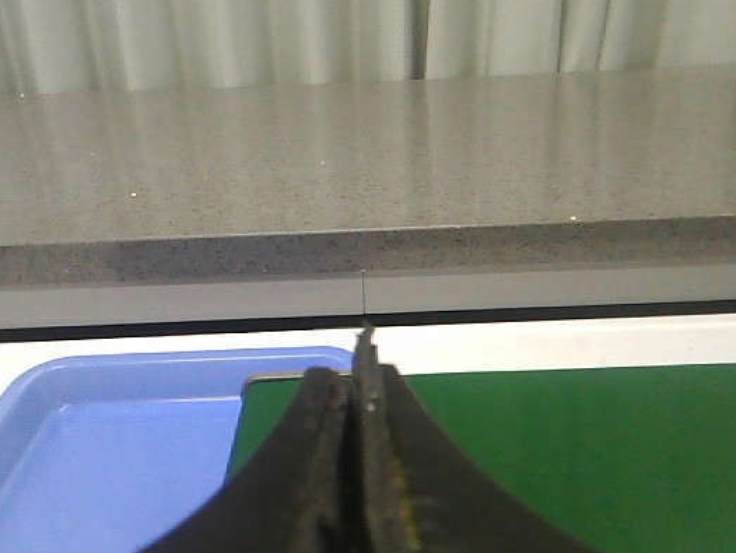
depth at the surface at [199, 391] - 52.2 cm
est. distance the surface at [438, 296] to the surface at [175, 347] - 23.4 cm
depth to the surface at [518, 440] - 37.7 cm
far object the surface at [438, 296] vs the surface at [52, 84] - the surface at [52, 84]
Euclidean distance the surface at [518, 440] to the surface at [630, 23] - 96.1 cm
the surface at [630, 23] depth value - 112.1 cm
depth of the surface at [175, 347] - 59.3 cm
